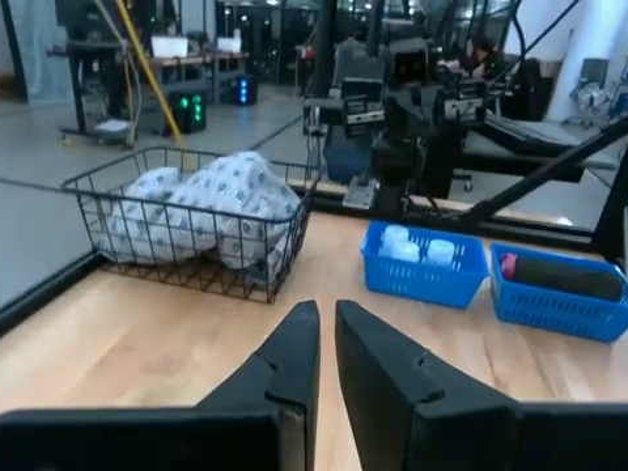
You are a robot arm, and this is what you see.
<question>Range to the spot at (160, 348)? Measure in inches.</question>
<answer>~16.5 in.</answer>
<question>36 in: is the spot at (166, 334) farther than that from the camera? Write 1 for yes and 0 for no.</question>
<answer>0</answer>
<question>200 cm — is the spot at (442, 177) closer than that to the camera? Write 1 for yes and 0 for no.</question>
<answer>1</answer>
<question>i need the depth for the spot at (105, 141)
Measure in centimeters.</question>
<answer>~402.1 cm.</answer>
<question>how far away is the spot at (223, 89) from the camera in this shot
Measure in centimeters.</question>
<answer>~538.4 cm.</answer>
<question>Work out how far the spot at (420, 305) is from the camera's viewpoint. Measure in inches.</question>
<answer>~21.3 in.</answer>
